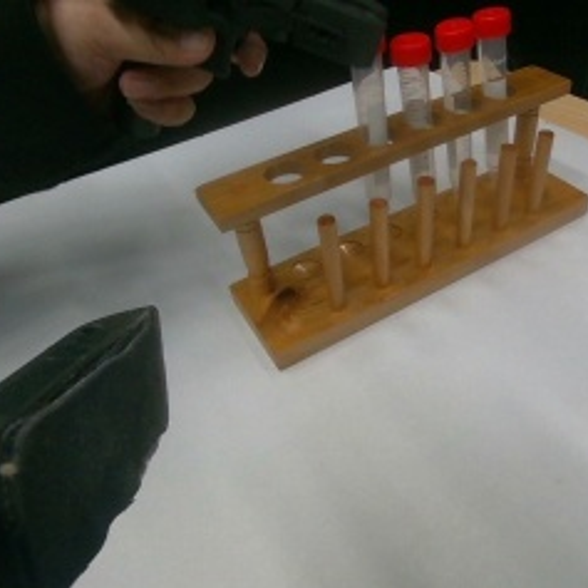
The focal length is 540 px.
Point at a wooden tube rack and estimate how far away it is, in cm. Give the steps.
Location: (311, 298)
Edge pixels: (249, 273), (549, 156)
Size in the image = √((549 - 249)² + (273 - 156)²) = 322 px
True size ≈ 19.4 cm
Depth = focal length × true size / size in the image = 540 × 19.4 / 322 = 32.5 cm
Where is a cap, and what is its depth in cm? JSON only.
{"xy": [410, 43], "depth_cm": 27.6}
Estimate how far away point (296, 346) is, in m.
0.291
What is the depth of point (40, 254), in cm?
39.0
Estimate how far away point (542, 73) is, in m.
0.352
